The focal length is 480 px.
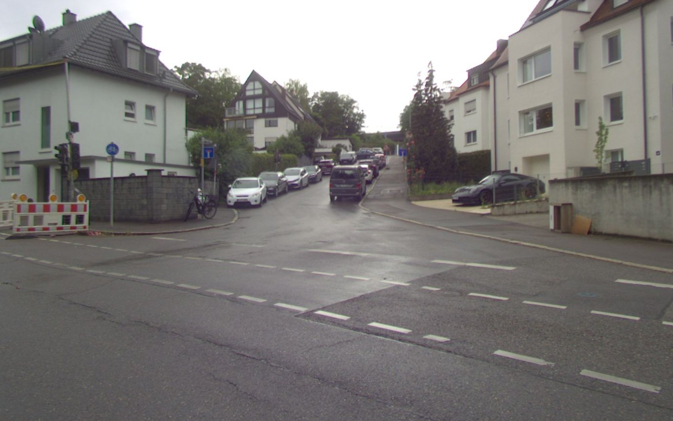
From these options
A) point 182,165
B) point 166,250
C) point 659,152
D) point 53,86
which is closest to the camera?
point 166,250

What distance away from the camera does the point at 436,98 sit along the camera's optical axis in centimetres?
3212

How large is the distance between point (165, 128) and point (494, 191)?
20.6 meters

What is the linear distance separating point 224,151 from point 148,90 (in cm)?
609

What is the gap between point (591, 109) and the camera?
2540 centimetres

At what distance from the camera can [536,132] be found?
27609 mm

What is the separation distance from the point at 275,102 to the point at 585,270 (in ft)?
209

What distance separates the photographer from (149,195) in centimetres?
1758

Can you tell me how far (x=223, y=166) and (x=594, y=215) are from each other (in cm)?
1952

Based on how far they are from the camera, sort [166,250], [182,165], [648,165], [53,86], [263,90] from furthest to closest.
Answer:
1. [263,90]
2. [182,165]
3. [53,86]
4. [648,165]
5. [166,250]

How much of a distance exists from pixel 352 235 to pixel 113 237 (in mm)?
7457

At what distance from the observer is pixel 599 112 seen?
24931 millimetres

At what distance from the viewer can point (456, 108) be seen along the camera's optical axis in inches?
1936

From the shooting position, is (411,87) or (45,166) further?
(411,87)

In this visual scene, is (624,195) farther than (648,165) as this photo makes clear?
No

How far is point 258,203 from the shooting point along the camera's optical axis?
2483 centimetres

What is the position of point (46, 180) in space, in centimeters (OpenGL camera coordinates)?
(-1568, 160, -2566)

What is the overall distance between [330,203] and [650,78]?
16.8 meters

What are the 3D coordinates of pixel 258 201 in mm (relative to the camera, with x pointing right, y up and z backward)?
(-4041, 458, -24825)

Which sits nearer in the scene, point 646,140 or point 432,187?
point 646,140

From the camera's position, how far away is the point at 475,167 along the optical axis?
34.7 metres

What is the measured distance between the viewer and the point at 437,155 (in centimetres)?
3429

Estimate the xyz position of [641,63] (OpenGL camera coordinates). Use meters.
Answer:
(14.25, 6.70, -22.42)
